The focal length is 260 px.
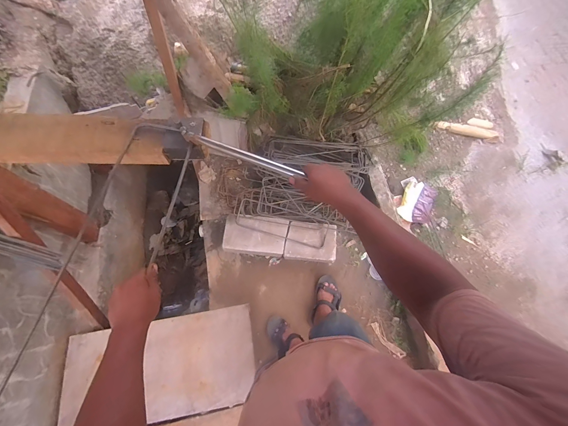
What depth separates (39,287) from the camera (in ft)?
3.510

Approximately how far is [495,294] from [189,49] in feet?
5.265

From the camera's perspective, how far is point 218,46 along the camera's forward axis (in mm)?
1269

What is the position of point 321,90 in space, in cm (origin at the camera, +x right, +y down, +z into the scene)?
(18.1, -59.9, 126.4)

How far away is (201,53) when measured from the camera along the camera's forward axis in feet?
3.014

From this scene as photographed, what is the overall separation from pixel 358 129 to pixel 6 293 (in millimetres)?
1718

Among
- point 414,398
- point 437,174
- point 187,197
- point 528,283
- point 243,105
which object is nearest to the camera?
point 414,398

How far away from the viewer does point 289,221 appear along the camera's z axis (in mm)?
1403

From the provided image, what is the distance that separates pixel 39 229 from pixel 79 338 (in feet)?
1.705

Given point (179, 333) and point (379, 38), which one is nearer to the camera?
point (379, 38)

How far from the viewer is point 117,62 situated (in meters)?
1.278

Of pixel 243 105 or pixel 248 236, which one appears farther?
pixel 248 236

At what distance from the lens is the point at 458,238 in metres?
1.465

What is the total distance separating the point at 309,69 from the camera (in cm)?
103.8

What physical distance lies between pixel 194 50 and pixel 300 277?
1.084m

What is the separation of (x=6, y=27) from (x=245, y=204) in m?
1.358

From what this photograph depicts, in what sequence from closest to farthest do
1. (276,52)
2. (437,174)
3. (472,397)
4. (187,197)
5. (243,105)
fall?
(472,397) → (276,52) → (243,105) → (437,174) → (187,197)

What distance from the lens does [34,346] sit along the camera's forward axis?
1038mm

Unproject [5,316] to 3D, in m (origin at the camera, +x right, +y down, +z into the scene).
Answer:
(-1.028, 0.382, 0.952)

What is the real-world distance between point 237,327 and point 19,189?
105.8 cm

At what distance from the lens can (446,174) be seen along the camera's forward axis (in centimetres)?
150.4

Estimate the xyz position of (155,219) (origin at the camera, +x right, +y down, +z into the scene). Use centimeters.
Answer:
(-96.5, 4.6, 194.0)

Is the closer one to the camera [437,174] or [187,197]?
[437,174]
